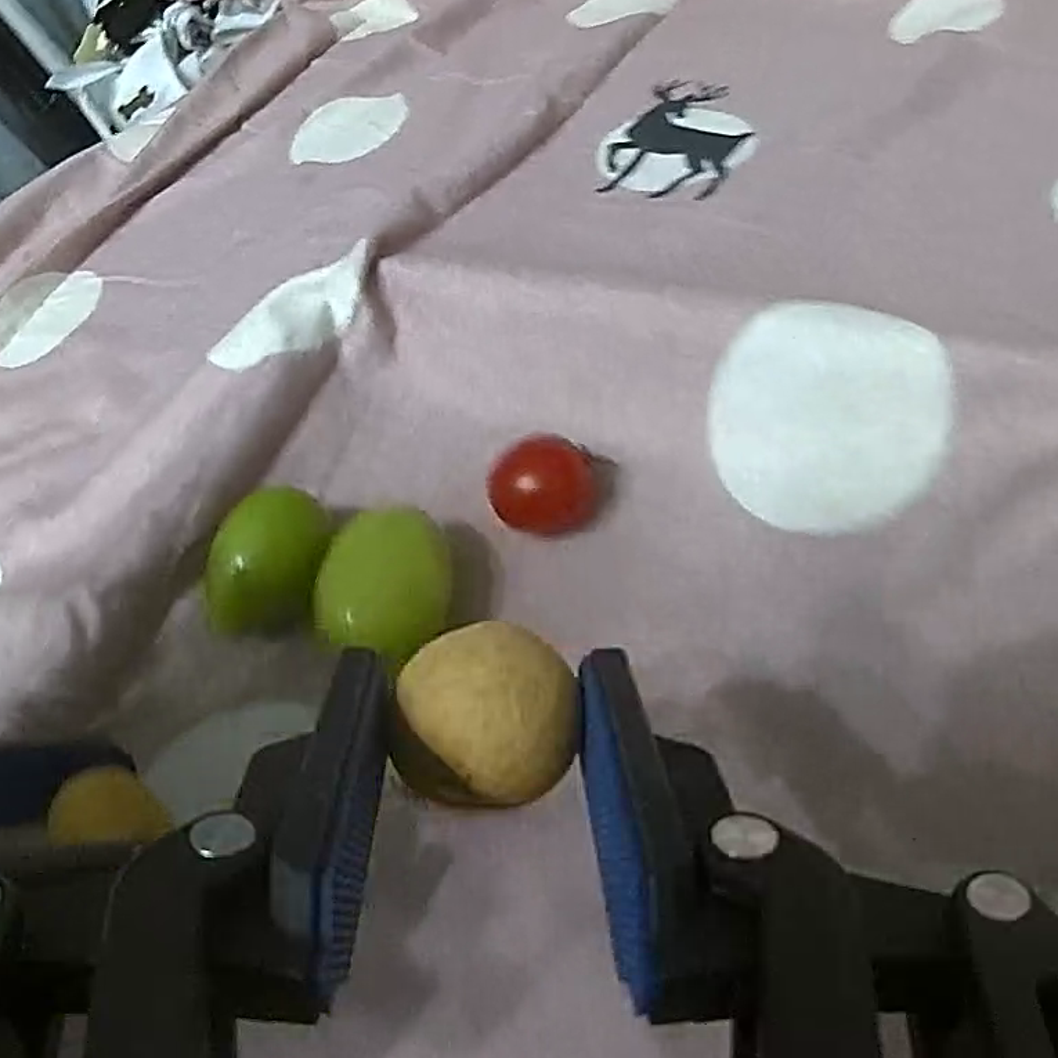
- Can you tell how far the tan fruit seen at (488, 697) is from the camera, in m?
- about 0.107 metres
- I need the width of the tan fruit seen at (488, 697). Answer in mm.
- about 23 millimetres
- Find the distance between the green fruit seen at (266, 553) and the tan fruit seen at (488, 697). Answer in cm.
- about 13.5 centimetres
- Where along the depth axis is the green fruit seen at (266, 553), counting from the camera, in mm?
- about 227 millimetres
